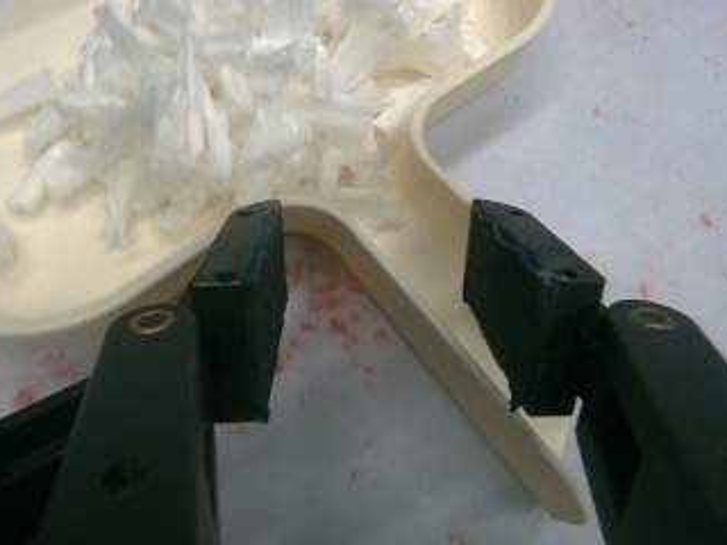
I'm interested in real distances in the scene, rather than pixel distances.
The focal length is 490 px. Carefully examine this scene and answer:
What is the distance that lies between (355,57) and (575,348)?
0.09m

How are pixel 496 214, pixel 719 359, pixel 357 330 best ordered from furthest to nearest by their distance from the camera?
pixel 357 330, pixel 496 214, pixel 719 359

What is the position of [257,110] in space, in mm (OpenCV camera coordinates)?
(-25, -38, 116)

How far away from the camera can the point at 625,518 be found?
64mm

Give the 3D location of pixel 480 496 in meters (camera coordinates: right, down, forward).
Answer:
(0.025, 0.048, 0.105)

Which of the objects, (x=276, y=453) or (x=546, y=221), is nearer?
(x=276, y=453)

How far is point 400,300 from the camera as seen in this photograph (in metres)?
0.12

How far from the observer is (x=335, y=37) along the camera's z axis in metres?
0.13

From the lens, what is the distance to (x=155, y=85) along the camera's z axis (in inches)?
4.47

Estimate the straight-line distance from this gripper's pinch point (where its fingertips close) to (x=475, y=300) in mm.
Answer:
25

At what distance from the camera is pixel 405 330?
0.12 metres

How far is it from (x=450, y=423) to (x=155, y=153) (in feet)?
0.30

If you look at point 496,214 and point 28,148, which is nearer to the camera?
point 496,214

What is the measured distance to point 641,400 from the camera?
61 mm

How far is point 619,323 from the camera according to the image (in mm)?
71

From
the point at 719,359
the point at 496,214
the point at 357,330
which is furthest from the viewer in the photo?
the point at 357,330

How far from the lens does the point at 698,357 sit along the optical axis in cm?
6.5

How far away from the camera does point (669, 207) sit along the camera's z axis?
13.4 cm

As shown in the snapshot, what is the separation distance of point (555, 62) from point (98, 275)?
5.45 inches

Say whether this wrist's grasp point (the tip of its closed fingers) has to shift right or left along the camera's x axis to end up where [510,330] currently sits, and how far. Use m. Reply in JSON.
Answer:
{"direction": "right", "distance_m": 0.023}

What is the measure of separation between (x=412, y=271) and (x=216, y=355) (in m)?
0.06

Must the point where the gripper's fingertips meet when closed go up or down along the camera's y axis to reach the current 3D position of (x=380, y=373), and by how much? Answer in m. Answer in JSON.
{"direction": "down", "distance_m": 0.027}

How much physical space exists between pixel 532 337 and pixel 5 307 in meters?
0.11

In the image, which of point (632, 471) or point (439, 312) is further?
point (439, 312)

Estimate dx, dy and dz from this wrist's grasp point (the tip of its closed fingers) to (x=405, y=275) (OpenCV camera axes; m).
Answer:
(0.008, 0.005, 0.011)

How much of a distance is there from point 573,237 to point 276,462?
0.09 metres

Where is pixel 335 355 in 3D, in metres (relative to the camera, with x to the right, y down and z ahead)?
(-0.007, 0.019, 0.112)
